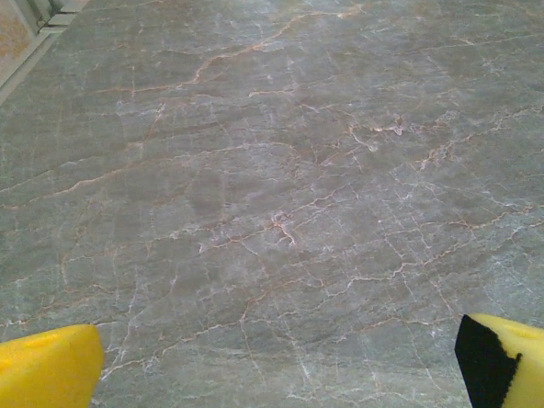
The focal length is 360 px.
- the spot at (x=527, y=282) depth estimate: 17.4 cm
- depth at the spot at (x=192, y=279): 18.2 cm
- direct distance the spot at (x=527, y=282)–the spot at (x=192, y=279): 16.4 cm
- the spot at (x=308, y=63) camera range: 29.6 cm
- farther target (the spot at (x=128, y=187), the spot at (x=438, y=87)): the spot at (x=438, y=87)
